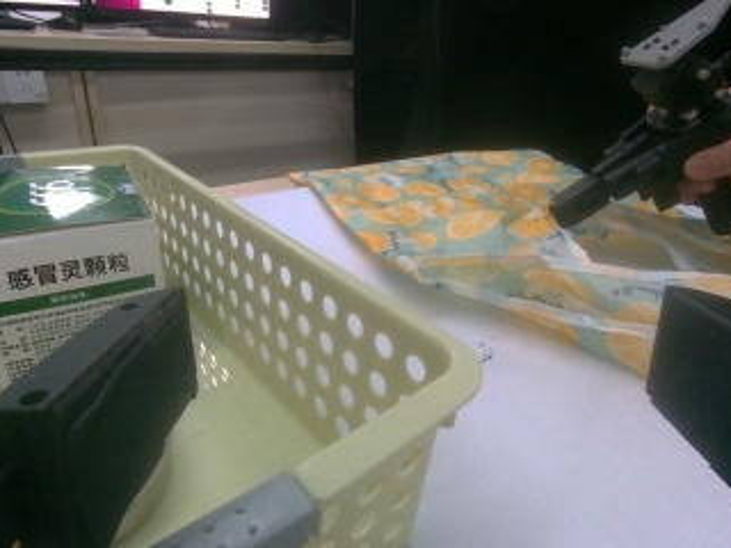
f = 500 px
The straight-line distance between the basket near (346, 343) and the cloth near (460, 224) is 270 millimeters.
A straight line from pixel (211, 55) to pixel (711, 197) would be 1098 millimeters long.
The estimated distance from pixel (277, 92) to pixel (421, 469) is 1738 millimeters.
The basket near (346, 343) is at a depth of 183 millimeters.
